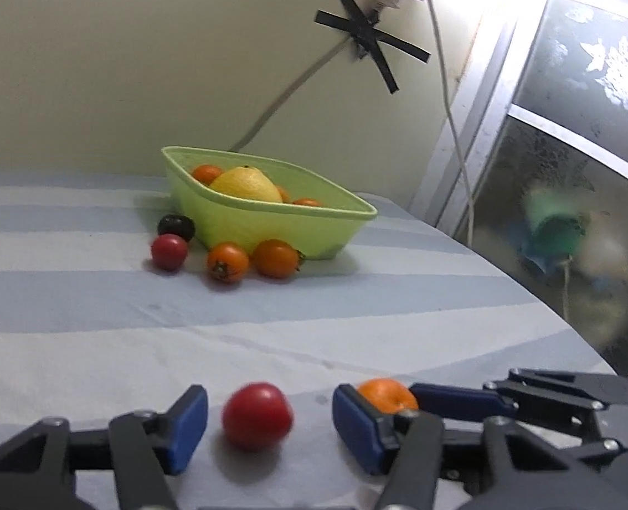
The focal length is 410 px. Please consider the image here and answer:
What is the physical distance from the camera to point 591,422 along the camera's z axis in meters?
0.159

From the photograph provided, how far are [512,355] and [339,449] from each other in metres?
0.232

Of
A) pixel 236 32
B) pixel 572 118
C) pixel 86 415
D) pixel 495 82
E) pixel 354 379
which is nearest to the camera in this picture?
pixel 86 415

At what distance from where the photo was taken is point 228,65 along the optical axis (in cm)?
48.0

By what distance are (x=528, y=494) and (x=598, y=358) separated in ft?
1.638

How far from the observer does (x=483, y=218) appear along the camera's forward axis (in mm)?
760

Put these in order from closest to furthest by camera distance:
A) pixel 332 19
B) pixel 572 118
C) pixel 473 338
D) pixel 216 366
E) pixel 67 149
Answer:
pixel 216 366 → pixel 473 338 → pixel 67 149 → pixel 332 19 → pixel 572 118

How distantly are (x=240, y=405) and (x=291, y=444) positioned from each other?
0.044 m

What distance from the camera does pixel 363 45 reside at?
1.836 ft

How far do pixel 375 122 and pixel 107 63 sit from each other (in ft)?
1.397

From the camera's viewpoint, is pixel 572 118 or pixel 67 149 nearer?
pixel 67 149

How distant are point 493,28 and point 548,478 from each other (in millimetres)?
820

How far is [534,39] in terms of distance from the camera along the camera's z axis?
0.624 m

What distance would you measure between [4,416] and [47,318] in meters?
0.074

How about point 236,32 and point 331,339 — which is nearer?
point 331,339

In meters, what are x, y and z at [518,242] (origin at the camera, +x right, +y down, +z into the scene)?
(0.380, -0.030, 0.702)

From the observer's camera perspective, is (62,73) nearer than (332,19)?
Yes

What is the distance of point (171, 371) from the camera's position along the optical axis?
19.9 cm

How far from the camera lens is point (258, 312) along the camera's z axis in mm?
275

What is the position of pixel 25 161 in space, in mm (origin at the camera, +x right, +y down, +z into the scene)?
(-332, -120, 388)

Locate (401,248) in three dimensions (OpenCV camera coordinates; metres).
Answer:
(0.107, -0.009, 0.498)

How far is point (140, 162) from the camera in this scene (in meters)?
0.480

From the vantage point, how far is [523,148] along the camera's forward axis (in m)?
0.676
